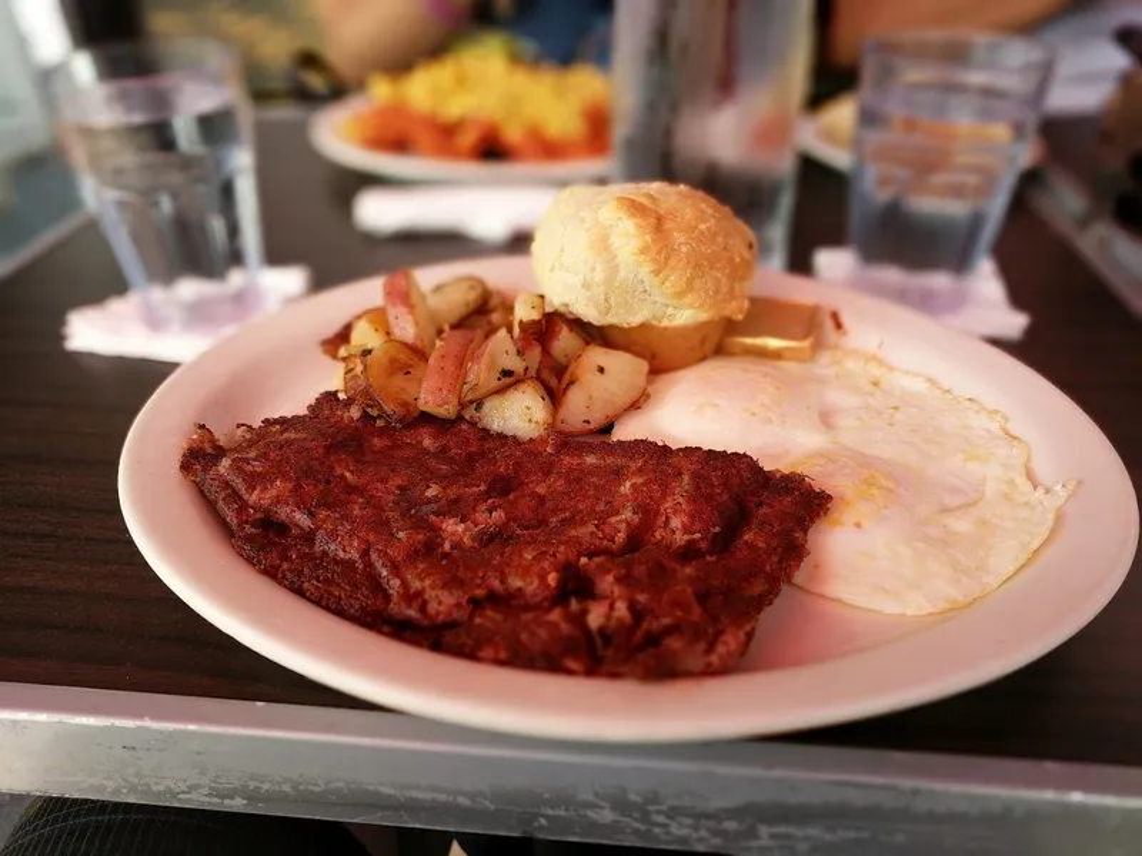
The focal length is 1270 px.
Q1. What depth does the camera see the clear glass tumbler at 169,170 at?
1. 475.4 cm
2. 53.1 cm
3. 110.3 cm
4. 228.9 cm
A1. 2. 53.1 cm

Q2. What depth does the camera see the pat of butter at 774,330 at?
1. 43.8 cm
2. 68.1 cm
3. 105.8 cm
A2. 1. 43.8 cm

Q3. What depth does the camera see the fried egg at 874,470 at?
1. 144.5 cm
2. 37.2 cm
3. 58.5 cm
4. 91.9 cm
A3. 2. 37.2 cm

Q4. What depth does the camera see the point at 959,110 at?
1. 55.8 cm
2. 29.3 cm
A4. 1. 55.8 cm

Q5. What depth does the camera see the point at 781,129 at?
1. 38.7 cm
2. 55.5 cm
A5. 2. 55.5 cm

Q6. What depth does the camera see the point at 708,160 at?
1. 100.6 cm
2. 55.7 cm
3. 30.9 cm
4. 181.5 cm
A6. 2. 55.7 cm

